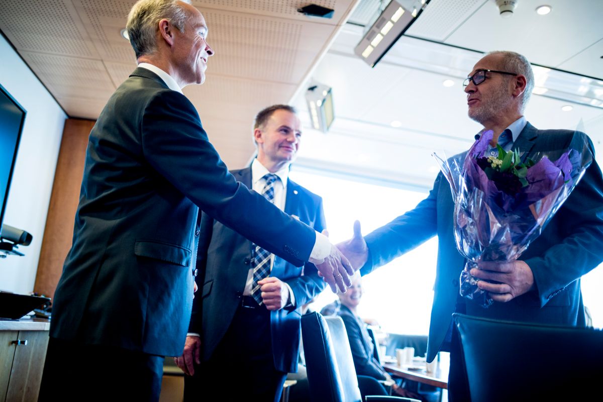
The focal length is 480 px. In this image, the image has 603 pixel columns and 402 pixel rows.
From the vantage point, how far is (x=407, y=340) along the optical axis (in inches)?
249

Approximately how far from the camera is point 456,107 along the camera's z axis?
6.17 meters

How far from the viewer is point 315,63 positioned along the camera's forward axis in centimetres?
392

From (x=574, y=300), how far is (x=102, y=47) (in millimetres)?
3618

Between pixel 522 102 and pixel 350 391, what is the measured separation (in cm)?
132

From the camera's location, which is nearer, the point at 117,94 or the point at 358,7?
the point at 117,94

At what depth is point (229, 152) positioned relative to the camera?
635 cm

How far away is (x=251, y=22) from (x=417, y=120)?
12.4 ft

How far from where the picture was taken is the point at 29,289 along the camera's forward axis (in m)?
4.54

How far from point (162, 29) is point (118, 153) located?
55 cm

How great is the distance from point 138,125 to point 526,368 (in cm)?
114

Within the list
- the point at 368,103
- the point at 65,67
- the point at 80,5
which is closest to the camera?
the point at 80,5

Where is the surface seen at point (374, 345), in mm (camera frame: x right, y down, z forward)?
(716, 1430, 4758)

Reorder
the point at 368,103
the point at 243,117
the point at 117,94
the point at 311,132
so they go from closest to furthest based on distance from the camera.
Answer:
1. the point at 117,94
2. the point at 243,117
3. the point at 368,103
4. the point at 311,132

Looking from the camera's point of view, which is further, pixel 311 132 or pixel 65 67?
pixel 311 132

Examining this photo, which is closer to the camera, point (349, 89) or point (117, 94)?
point (117, 94)

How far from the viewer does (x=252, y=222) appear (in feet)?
4.97

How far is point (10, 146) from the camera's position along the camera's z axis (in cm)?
312

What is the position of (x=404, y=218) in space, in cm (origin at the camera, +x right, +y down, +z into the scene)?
(43, 7, 203)

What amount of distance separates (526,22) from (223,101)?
2877 millimetres

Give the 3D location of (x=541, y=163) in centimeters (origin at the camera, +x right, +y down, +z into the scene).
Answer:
(62, -10, 125)

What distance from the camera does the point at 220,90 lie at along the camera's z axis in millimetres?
4520

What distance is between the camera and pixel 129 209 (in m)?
1.30
